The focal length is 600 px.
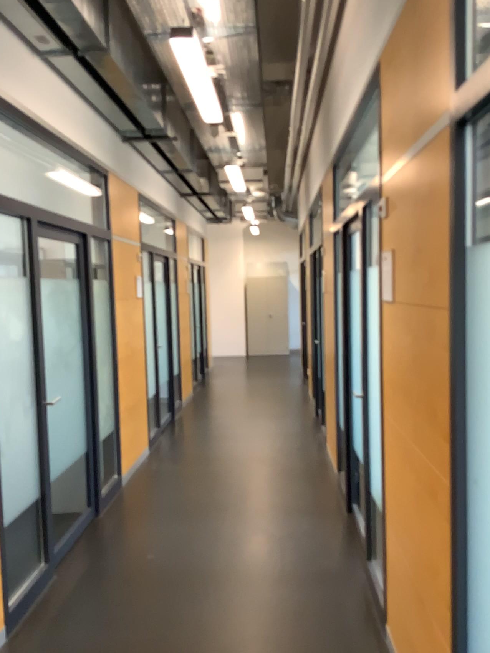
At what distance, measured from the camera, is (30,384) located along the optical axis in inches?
128

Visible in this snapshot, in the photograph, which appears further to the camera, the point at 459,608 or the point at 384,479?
the point at 384,479

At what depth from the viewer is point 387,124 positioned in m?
2.30

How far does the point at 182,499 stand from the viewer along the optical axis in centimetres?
464

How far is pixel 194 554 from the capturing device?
12.1 feet

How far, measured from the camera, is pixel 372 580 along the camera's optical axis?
2.99 meters

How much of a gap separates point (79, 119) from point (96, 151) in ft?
1.26

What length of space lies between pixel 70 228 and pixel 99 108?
1.37 metres

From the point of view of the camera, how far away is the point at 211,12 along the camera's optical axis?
3.56 meters

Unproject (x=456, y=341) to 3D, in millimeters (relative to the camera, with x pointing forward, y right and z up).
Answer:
(1643, 576, -40)

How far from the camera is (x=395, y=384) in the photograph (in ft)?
8.08

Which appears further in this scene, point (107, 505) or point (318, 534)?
point (107, 505)

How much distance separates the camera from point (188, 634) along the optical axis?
285cm

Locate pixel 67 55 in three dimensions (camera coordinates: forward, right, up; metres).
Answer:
(3.97, -1.16, 1.77)

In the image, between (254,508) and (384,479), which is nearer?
(384,479)

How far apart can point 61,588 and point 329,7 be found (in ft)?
11.7

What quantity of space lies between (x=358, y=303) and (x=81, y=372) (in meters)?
2.01

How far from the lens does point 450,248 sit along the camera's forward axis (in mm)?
1646

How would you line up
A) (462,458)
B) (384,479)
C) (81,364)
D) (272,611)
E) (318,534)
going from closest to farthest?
(462,458) < (384,479) < (272,611) < (318,534) < (81,364)

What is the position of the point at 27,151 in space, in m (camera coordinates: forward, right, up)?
(3.43, -1.23, 0.99)

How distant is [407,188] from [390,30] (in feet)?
2.30

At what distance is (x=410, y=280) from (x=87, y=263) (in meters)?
2.75

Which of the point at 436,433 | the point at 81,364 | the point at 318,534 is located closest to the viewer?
the point at 436,433
